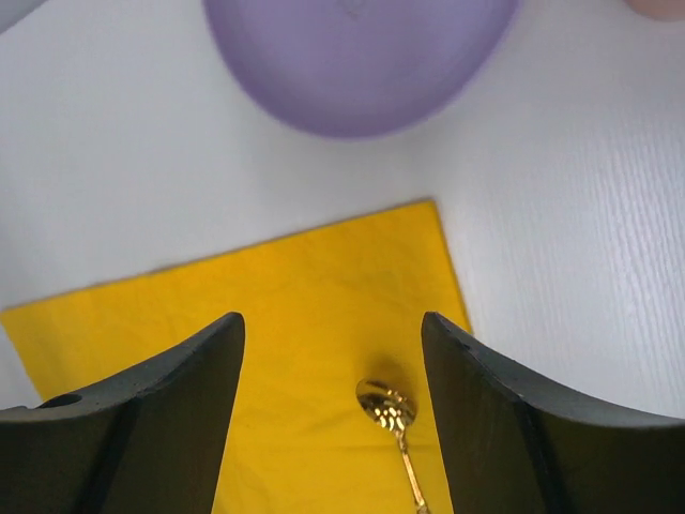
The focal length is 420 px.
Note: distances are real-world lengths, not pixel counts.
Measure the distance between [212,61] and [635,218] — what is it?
0.299 meters

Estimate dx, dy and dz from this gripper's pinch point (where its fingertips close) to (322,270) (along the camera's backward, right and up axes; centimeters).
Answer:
(-17.4, -1.1, 1.3)

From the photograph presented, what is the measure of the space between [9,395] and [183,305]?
374mm

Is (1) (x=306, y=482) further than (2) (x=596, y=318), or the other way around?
(1) (x=306, y=482)

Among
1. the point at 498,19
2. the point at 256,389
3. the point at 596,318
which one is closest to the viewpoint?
the point at 498,19

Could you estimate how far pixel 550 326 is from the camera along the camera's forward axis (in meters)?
0.276

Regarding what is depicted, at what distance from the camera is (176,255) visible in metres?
0.374

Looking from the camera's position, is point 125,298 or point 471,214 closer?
point 471,214

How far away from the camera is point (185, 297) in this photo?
1.257ft

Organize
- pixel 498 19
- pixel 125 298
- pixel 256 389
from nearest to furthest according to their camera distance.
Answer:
pixel 498 19 → pixel 256 389 → pixel 125 298

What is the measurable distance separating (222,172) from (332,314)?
142mm

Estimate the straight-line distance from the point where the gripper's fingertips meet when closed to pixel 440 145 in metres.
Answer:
0.164

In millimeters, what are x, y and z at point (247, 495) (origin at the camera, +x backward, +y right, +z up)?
(-437, -99, -246)

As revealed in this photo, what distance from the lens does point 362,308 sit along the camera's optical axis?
32.1 cm

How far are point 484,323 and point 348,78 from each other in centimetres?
18.9

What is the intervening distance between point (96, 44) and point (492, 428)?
40.3cm

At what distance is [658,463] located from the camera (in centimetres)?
4.5

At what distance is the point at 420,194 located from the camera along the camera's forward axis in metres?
0.281

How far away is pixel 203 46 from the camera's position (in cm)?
30.5

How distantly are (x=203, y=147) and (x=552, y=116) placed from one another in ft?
0.813

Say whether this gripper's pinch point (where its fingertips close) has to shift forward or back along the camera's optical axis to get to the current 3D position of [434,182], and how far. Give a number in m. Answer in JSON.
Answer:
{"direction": "forward", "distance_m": 0.126}

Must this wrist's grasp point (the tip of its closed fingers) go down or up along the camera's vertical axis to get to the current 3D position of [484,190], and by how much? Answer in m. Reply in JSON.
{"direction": "up", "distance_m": 0.065}

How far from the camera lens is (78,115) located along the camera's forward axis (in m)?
0.367

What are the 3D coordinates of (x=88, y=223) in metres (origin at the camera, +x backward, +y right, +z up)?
(-0.403, -0.246, 0.036)

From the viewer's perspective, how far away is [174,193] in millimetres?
354

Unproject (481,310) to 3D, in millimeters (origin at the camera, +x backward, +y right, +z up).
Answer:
(-289, 96, -34)

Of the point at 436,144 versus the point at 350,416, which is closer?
the point at 436,144
